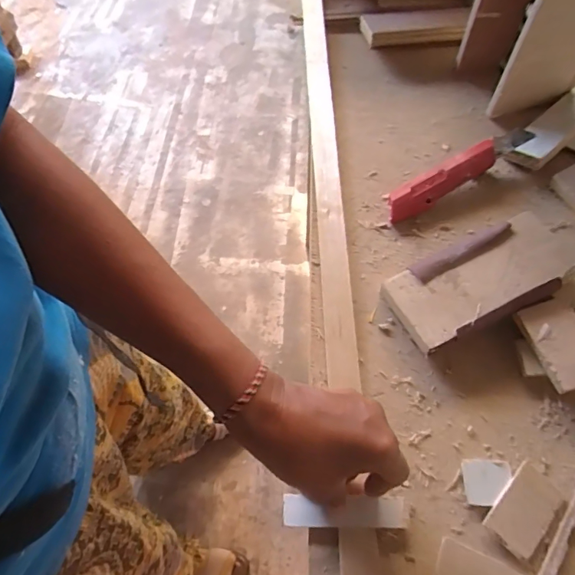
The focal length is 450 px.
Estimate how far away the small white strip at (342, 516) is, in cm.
30.9
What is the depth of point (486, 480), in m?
0.316
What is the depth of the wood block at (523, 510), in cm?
30.8
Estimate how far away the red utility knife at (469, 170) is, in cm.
44.5
